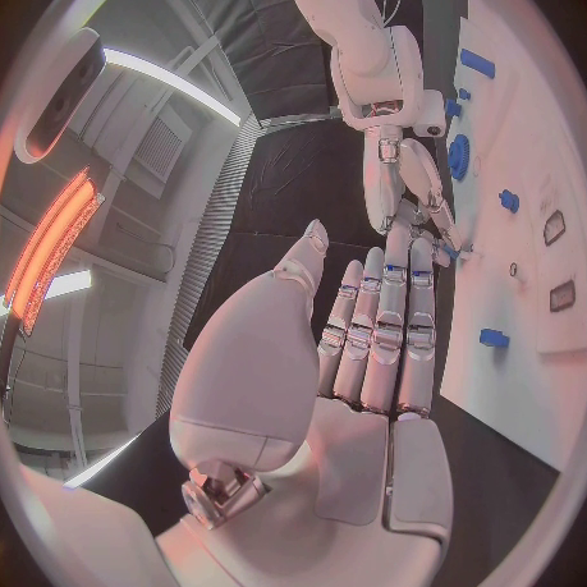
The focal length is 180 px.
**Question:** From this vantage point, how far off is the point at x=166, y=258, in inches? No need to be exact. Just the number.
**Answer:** 60

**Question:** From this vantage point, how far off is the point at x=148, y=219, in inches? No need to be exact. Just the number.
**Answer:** 58

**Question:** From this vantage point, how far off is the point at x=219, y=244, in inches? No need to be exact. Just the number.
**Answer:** 49

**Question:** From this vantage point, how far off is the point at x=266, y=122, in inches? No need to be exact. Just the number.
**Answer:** 51

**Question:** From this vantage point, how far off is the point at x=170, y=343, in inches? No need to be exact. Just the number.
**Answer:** 50

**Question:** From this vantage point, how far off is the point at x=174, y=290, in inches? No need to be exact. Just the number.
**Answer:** 55

